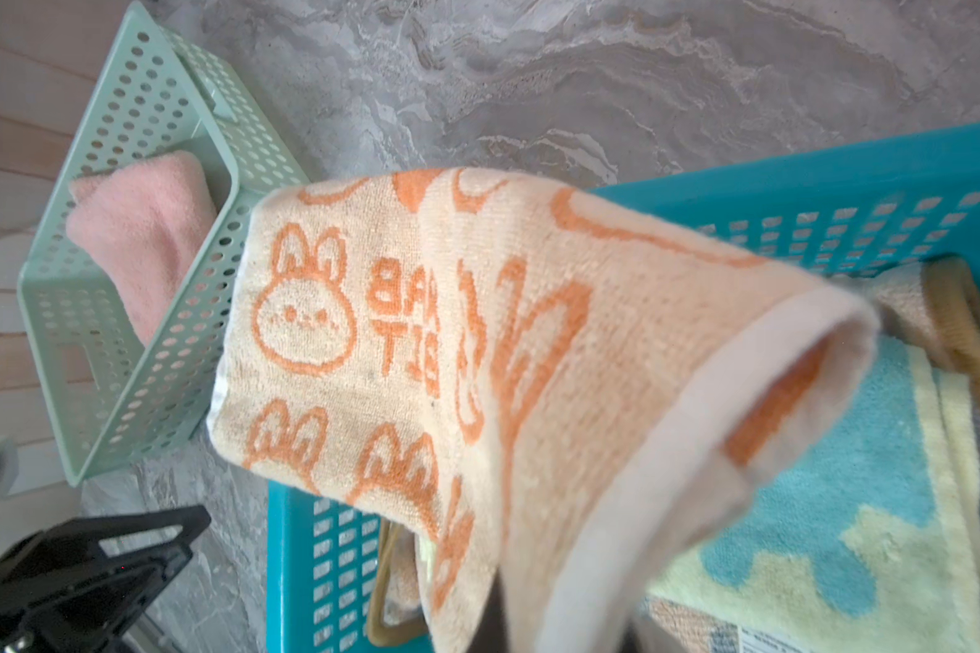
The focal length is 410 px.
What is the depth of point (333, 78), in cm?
37.3
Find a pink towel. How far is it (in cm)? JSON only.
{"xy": [141, 217], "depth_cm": 37.8}
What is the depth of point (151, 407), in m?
0.371
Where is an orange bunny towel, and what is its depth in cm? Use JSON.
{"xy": [508, 364], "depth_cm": 8.3}
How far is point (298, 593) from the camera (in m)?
0.216
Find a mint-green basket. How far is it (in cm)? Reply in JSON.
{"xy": [170, 99], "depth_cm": 43.2}
